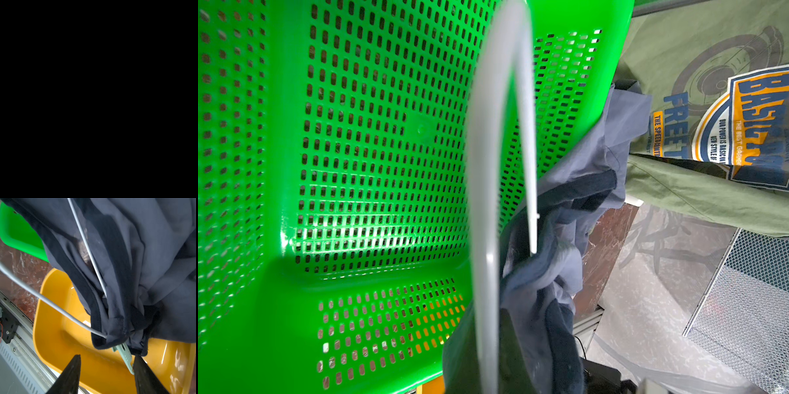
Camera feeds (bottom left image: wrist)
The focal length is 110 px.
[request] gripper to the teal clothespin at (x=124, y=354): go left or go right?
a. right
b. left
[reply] a.
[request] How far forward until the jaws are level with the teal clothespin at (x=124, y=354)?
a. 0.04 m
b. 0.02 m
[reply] a.
